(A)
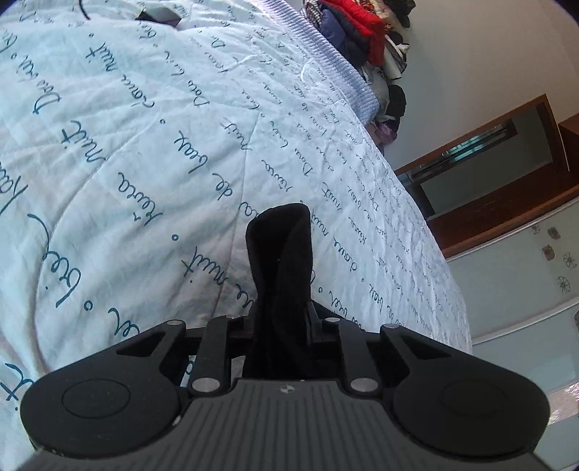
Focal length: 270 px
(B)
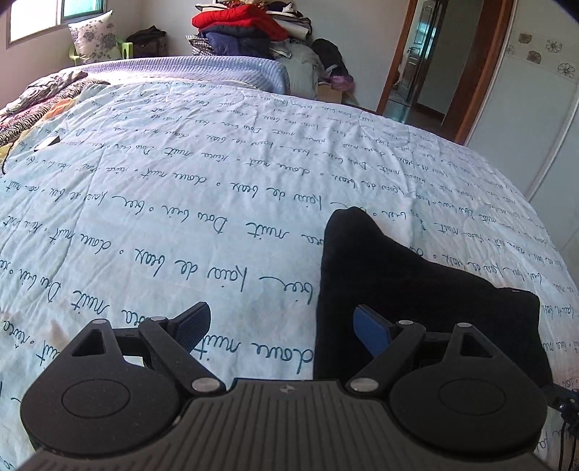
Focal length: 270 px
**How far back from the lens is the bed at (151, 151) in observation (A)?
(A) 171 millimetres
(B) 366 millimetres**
(A)

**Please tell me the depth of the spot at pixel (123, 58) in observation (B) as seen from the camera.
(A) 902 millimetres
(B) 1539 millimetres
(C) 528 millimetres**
(B)

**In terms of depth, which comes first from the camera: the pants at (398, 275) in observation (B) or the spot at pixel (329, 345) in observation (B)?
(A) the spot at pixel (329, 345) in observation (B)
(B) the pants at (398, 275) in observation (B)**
(A)

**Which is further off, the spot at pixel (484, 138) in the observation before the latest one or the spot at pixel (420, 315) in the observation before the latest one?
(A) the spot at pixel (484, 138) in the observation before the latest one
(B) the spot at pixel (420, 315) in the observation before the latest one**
(A)

